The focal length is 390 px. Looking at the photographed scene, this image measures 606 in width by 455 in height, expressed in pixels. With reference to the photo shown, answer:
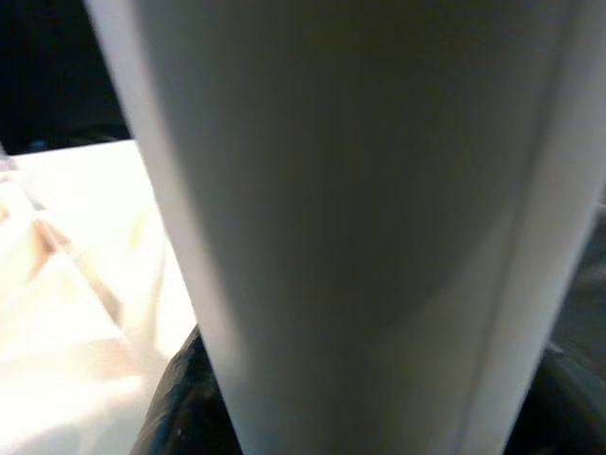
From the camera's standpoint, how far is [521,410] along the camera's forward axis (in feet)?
0.21

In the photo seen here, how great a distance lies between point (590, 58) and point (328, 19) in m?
0.03

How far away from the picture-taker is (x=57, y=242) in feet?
0.86

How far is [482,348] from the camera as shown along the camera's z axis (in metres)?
0.06

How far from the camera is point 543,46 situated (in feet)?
0.14

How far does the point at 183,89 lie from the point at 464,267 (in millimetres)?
41

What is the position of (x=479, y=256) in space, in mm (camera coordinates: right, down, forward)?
(22, 4, 49)

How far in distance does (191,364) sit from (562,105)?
0.06 meters

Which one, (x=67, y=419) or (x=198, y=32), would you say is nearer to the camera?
(x=198, y=32)

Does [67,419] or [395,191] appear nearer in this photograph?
[395,191]

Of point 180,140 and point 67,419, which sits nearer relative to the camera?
point 180,140

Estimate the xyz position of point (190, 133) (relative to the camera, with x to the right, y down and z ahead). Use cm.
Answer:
(-1.4, -1.2, 4.8)

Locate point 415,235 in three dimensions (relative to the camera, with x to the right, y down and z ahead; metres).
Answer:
(0.014, 0.001, 0.047)

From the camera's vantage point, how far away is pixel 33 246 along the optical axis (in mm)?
255

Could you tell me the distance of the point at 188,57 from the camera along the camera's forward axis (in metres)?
0.04

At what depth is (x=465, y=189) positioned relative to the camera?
1.78 inches

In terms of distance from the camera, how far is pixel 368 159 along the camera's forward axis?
43 millimetres

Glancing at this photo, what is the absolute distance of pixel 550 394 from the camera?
61 mm
